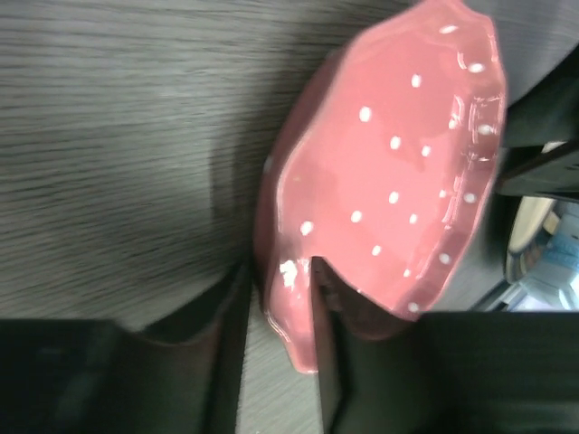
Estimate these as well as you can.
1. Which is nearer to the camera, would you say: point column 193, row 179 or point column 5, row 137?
point column 5, row 137
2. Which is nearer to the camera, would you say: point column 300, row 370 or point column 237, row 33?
point column 237, row 33
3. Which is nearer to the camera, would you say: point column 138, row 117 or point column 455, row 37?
point column 138, row 117
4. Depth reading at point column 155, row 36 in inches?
about 3.9 in
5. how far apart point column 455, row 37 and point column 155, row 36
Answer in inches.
about 5.5 in
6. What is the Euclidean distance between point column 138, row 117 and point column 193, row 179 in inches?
about 1.1 in
